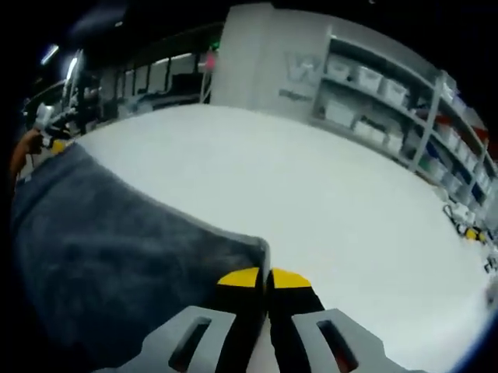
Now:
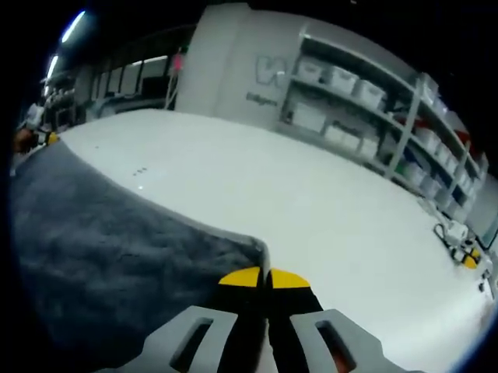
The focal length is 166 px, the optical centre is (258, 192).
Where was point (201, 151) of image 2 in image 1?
[283, 139]
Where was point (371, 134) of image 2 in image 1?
[396, 129]
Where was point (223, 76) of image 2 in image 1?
[256, 73]
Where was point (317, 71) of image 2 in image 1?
[344, 70]
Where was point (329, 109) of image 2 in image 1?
[357, 106]
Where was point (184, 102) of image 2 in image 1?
[219, 97]
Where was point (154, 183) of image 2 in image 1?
[272, 155]
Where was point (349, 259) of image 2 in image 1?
[383, 199]
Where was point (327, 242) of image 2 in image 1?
[371, 190]
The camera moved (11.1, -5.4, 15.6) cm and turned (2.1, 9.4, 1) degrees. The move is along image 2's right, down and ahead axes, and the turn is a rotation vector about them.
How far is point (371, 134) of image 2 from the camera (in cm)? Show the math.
In image 1: (396, 129)
Lens distortion: too large to triangulate
Estimated depth ≈ 199.1 cm
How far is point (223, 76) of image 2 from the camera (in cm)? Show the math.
In image 1: (256, 73)
Lens distortion: too large to triangulate
Estimated depth ≈ 199.1 cm
